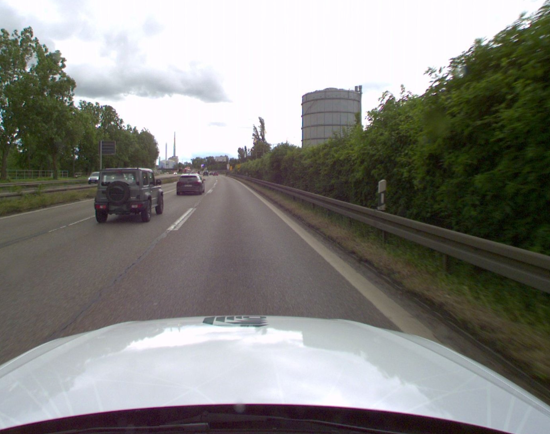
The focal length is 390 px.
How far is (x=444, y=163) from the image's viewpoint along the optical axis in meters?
5.56

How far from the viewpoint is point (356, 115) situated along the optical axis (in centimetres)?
2909

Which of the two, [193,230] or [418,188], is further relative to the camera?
[193,230]

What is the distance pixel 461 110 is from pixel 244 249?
14.6 ft

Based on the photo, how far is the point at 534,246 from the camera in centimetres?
427

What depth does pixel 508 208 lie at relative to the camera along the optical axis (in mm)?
5093

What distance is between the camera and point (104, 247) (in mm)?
7845

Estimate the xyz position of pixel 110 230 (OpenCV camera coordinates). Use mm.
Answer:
(-4477, 349, 10147)

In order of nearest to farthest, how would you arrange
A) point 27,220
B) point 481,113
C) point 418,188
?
point 481,113
point 418,188
point 27,220

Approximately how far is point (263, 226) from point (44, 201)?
1209cm

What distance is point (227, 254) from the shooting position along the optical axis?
7198 millimetres

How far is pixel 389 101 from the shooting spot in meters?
8.48

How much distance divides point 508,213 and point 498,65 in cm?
180

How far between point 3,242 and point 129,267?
437 centimetres

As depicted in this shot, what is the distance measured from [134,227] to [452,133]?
8226 mm

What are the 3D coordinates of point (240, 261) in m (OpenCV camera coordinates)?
(-0.65, 0.75, 6.92)

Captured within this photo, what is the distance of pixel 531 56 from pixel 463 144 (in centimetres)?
179

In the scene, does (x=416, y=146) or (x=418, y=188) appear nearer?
(x=416, y=146)

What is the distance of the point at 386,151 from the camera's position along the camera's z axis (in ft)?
25.9

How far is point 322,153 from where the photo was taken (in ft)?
44.7

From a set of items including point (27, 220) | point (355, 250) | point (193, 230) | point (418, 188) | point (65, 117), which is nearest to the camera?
point (355, 250)

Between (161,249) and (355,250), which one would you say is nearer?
(355,250)

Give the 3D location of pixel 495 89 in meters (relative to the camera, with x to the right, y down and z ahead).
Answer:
(2.39, -1.41, 4.46)
